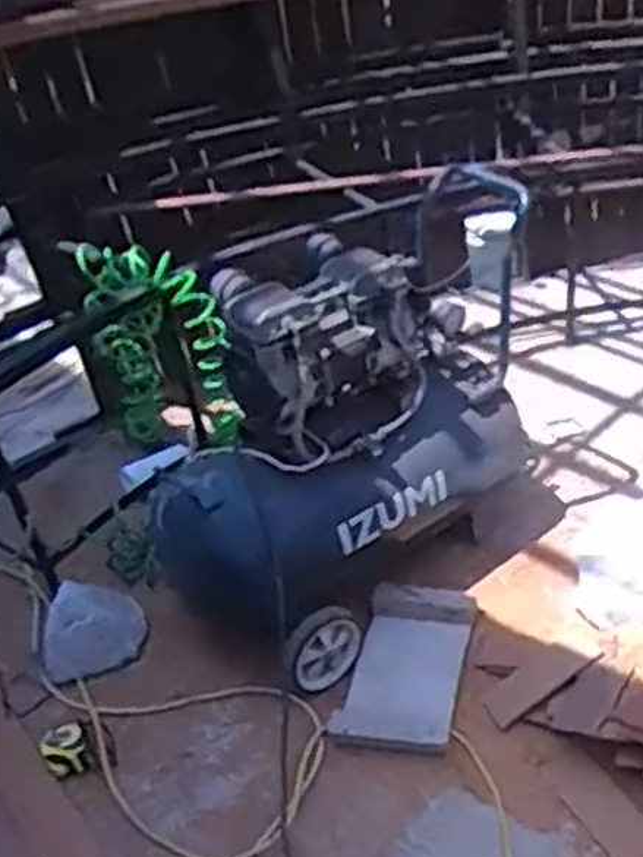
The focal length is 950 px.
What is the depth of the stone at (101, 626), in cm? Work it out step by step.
Edges: (42, 632), (148, 632)
True size ≈ 17.4 cm
Apparent size = 148 - 42 = 106 px
Depth = focal length * true size / apparent size = 950 * 17.4 / 106 = 155.9 cm
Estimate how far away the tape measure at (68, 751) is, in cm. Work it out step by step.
Edges: (59, 725), (76, 776)
True size ≈ 8.0 cm
Apparent size = sqrt((76 - 59)^2 + (776 - 725)^2) = 54 px
Depth = focal length * true size / apparent size = 950 * 8.0 / 54 = 140.7 cm
